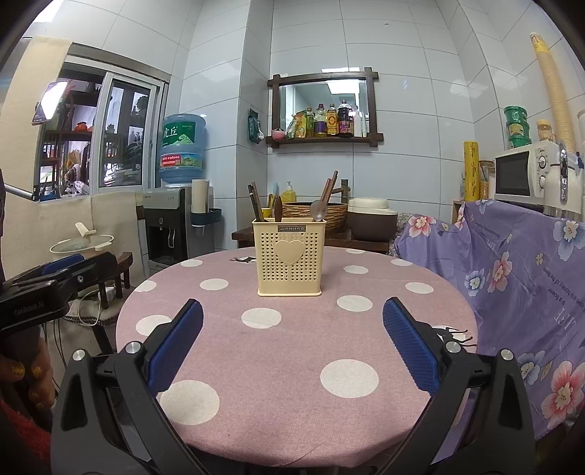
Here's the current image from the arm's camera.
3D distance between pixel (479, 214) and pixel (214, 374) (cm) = 121.1
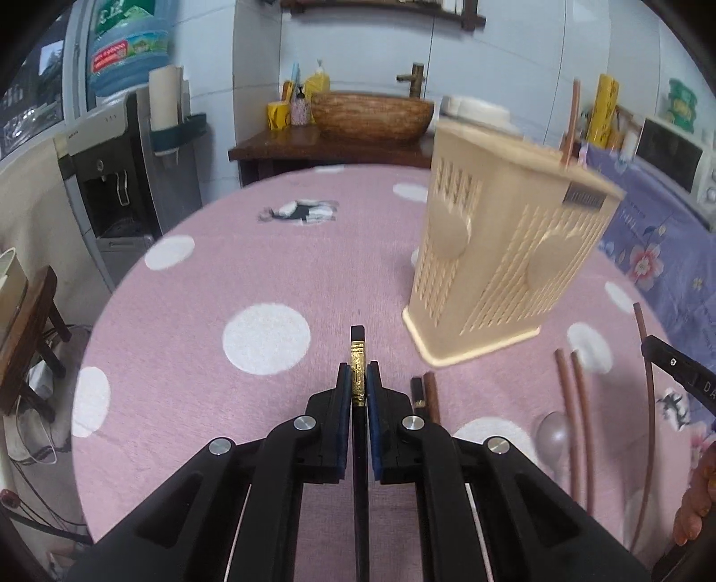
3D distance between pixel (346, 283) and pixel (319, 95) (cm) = 66.3
